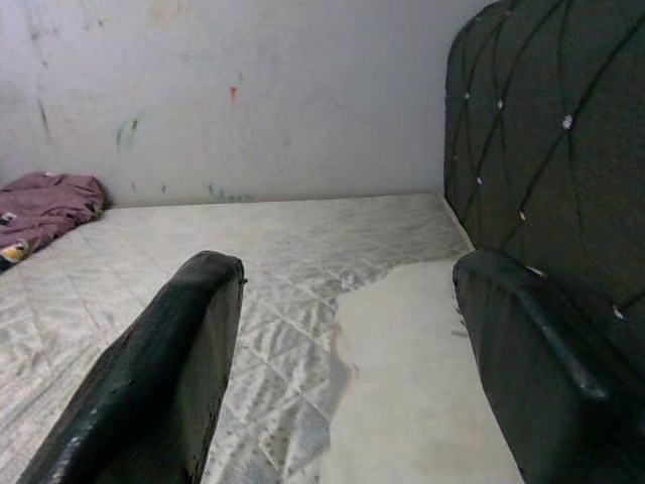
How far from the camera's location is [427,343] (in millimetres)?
432

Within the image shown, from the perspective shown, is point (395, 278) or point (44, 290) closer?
point (395, 278)

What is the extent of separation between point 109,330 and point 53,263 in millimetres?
469

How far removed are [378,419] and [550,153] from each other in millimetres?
433

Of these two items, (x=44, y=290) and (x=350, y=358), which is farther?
(x=44, y=290)

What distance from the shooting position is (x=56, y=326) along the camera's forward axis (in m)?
0.817

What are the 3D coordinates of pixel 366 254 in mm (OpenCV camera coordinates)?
(105, 42, 987)

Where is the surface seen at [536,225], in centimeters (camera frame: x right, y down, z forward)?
(32.5, -1.8, 62.0)

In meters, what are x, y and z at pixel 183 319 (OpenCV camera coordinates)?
(-0.023, 0.013, 0.067)

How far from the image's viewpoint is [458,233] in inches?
41.31

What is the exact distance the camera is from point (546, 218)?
0.588m

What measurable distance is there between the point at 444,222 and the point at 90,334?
2.881 feet

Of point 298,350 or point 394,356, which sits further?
point 298,350

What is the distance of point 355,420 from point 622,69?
1.449 ft

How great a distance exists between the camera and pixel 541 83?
1.934 feet

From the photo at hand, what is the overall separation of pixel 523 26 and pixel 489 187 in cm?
29.5

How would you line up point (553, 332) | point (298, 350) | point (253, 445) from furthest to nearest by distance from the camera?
1. point (298, 350)
2. point (253, 445)
3. point (553, 332)

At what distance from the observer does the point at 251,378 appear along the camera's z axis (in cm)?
63.5

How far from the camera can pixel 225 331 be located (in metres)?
0.086

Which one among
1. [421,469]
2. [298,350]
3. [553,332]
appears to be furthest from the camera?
[298,350]

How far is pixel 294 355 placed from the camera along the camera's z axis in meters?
0.678

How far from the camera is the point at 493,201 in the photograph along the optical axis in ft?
2.691

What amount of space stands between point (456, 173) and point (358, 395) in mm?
855
